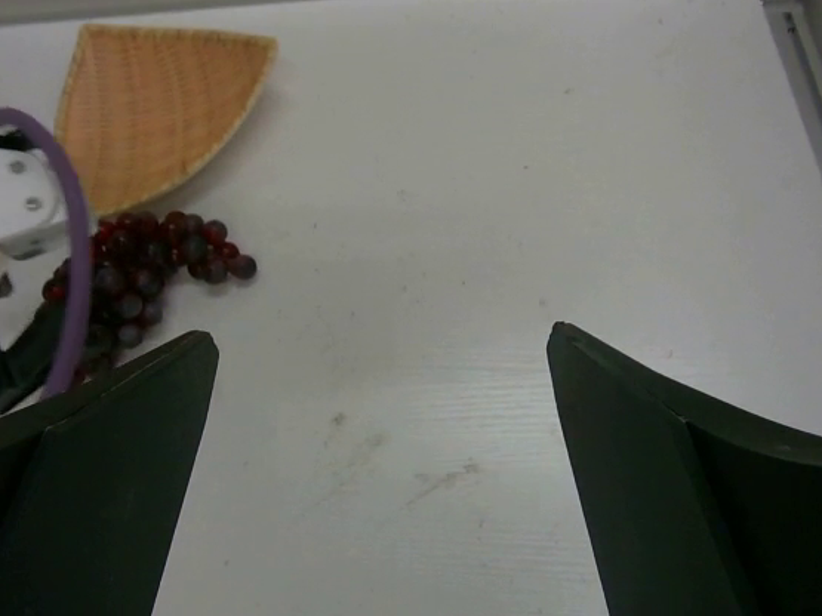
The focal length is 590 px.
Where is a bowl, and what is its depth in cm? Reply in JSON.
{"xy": [153, 105], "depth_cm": 53.8}
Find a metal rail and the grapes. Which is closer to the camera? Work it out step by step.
Metal rail: pixel (812, 83), depth ≈ 49.7 cm
Grapes: pixel (147, 268), depth ≈ 43.4 cm
Compare the depths: 43.4 < 49.7
Closer: grapes
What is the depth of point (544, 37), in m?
0.530
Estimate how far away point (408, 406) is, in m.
0.407
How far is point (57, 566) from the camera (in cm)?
8.3
